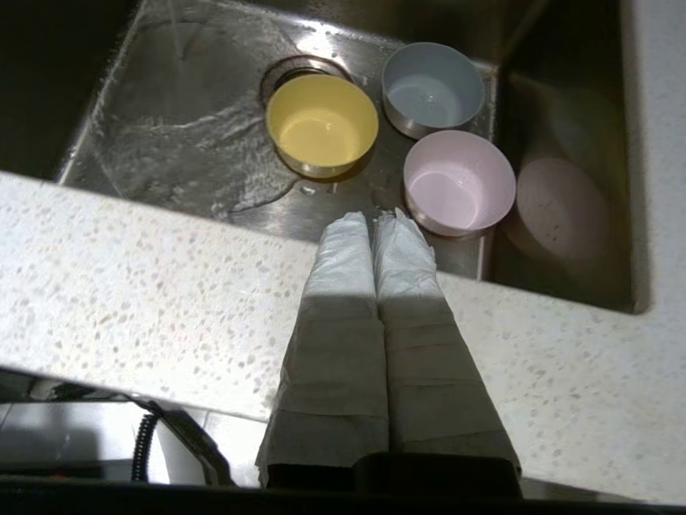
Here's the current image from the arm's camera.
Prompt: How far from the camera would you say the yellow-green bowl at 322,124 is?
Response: 49.3cm

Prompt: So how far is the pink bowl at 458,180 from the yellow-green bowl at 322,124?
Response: 15.3cm

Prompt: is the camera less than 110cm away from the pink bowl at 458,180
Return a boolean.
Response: true

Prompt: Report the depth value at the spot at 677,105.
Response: 32.9cm

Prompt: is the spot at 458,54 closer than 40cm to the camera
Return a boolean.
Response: false

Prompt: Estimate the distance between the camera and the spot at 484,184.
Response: 46.9cm

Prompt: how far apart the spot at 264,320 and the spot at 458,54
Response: 43.8cm

